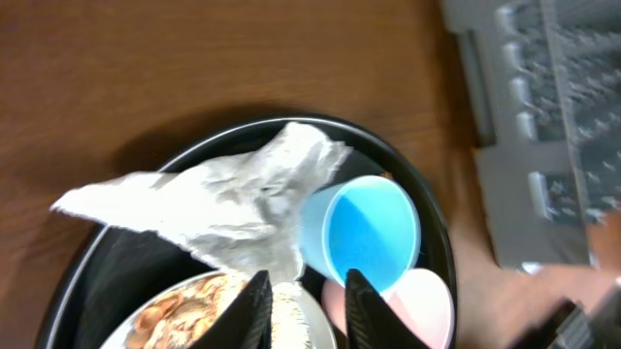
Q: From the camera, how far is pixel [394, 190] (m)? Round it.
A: Roughly 0.22 m.
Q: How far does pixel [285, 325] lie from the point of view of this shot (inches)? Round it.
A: 10 in.
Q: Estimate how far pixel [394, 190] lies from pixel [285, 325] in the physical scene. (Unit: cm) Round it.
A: About 14 cm apart.
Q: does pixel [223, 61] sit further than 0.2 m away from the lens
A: Yes
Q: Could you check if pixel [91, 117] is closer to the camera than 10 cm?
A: No
